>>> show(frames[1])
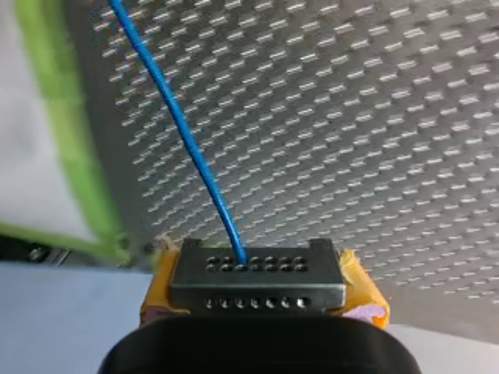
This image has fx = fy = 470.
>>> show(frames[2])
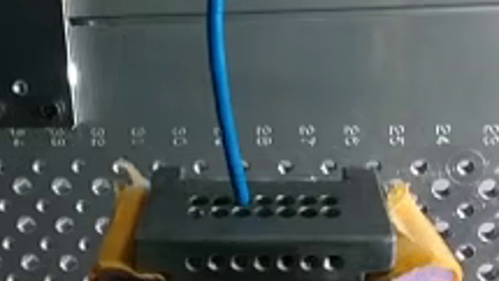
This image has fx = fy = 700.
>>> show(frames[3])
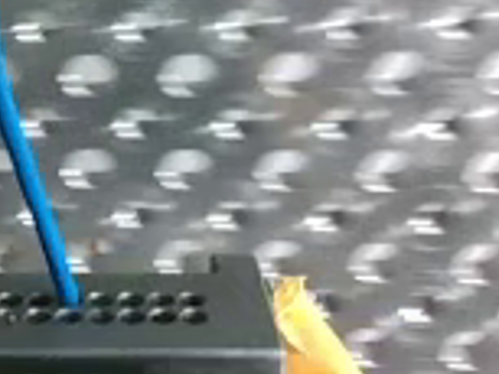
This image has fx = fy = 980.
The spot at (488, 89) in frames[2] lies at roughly 0.30 meters from the camera.
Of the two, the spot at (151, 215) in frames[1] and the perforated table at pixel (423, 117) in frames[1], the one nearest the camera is the perforated table at pixel (423, 117) in frames[1].
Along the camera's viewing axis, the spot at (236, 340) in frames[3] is 0.11 meters out.
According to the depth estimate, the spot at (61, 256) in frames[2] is 0.35 meters from the camera.
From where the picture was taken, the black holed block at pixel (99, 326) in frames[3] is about 0.11 meters away.
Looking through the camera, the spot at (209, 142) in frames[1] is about 0.38 meters away.
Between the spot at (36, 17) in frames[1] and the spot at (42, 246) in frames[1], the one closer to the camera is the spot at (36, 17) in frames[1].
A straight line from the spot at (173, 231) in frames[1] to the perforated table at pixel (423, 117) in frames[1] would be 0.27 meters long.
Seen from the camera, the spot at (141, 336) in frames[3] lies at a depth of 0.11 meters.
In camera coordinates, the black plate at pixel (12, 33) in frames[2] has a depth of 0.32 meters.
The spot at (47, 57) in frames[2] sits 0.32 meters from the camera.
